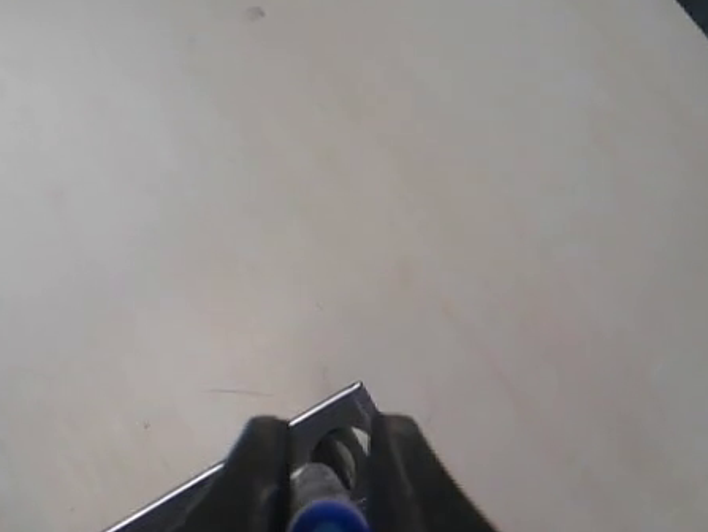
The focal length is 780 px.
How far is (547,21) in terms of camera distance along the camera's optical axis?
1.243 feet

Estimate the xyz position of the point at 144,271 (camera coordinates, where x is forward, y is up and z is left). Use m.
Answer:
(0.306, -0.002, 0.082)

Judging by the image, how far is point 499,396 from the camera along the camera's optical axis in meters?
0.317

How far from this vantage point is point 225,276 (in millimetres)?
311

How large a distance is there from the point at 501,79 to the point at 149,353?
0.657 feet

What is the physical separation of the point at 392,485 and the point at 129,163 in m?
0.253

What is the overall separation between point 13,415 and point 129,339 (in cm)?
4.8

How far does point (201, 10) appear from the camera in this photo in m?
0.349

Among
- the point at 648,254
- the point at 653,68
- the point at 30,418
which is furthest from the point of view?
the point at 653,68

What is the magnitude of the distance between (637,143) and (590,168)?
0.093 ft

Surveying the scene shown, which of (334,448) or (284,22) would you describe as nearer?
(334,448)

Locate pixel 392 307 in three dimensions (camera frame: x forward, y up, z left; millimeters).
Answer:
(320, -17, -16)

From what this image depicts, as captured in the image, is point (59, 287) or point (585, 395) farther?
point (585, 395)

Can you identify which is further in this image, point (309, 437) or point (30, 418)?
point (30, 418)

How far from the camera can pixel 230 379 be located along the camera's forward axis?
0.299 m

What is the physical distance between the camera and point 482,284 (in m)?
0.330

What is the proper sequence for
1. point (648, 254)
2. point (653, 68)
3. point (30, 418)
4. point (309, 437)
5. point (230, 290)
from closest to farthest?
point (309, 437), point (30, 418), point (230, 290), point (648, 254), point (653, 68)

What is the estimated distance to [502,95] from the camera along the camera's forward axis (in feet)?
1.185

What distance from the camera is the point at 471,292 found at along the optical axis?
0.328 metres

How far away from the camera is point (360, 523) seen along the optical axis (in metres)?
0.107

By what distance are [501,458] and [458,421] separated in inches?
0.85

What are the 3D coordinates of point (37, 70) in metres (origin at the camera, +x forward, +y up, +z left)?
(0.326, 0.082, 0.133)

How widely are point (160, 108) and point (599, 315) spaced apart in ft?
0.675
